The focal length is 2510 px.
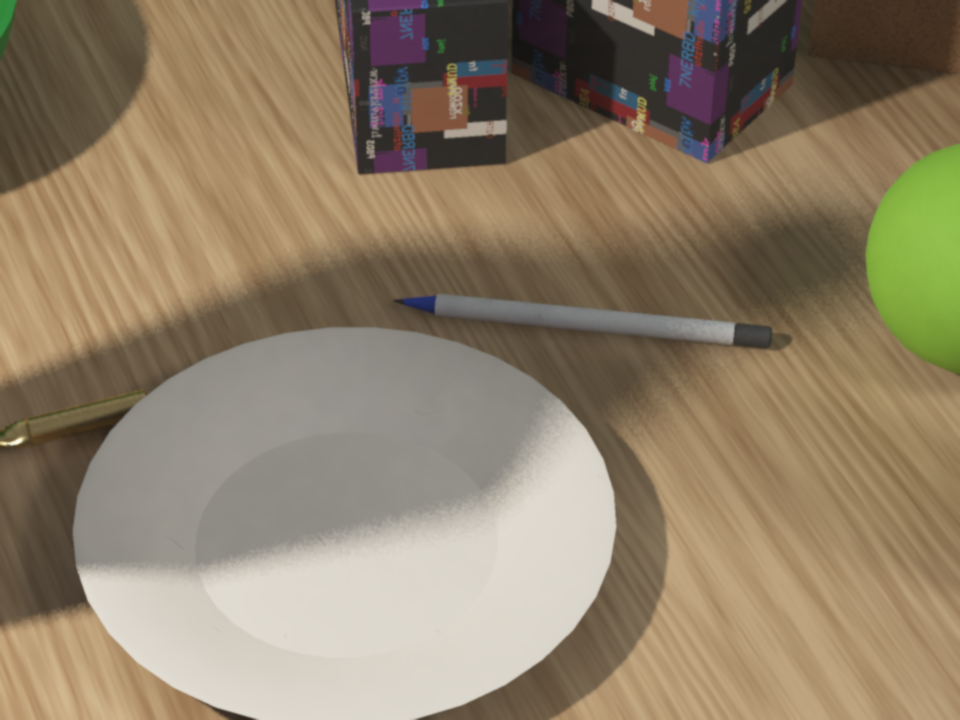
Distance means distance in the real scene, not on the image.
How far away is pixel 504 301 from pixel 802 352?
108 mm

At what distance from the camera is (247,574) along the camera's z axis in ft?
2.671

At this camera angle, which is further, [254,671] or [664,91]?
[664,91]

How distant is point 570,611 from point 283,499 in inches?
4.42

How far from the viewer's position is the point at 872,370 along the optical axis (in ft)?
2.921

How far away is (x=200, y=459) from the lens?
2.773 feet

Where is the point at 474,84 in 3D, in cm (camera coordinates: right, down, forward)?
(-0.2, -10.3, 94.3)

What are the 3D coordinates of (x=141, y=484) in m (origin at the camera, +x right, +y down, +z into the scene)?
(-0.112, 0.041, 0.831)

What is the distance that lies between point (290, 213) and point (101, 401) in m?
0.126

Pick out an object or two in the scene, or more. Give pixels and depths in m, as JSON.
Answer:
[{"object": "pen", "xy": [593, 320], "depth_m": 0.898}]

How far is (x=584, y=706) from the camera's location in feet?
2.562

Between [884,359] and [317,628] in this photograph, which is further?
[884,359]

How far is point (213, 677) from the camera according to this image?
30.29 inches

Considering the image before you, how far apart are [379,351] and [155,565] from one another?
0.118 m

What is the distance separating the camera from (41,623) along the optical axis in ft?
2.638

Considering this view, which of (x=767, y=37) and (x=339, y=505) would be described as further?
(x=767, y=37)

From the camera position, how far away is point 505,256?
0.933 m

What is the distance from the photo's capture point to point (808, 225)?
94.7 centimetres
